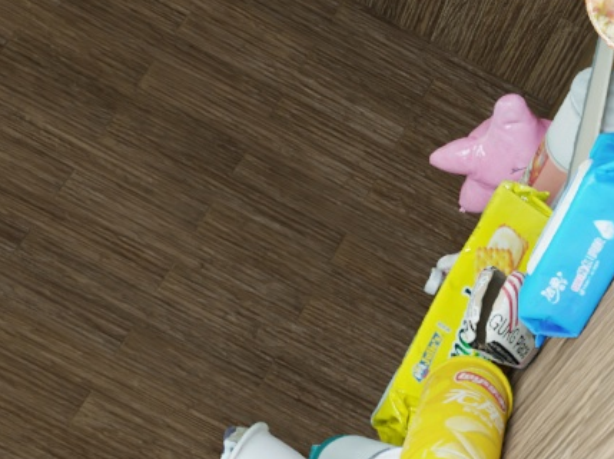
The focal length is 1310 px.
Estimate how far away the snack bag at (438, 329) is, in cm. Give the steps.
Edges: (532, 188), (372, 427)
Physical size ≈ 24.6 cm
Size in the image = √((532 - 372)² + (427 - 188)²) = 288 px
Distance from the camera = focal length × physical size / size in the image = 1310 × 24.6 / 288 = 111.9 cm
